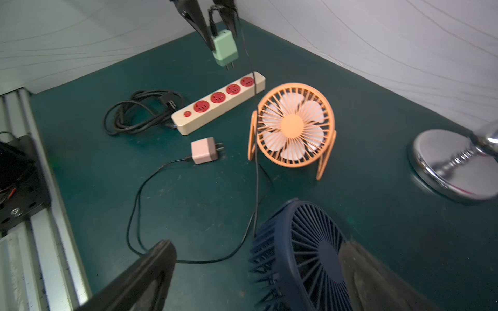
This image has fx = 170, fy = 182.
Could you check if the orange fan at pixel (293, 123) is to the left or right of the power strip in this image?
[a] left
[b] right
b
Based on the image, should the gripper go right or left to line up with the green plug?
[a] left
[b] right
a
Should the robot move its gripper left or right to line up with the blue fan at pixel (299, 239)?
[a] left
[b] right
b
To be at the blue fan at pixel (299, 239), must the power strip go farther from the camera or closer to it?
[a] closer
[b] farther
a
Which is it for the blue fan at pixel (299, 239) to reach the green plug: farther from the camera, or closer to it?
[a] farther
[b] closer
a
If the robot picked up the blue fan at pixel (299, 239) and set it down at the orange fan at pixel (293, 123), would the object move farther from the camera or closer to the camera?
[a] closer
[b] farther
b
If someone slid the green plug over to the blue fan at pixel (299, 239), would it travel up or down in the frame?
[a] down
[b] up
a
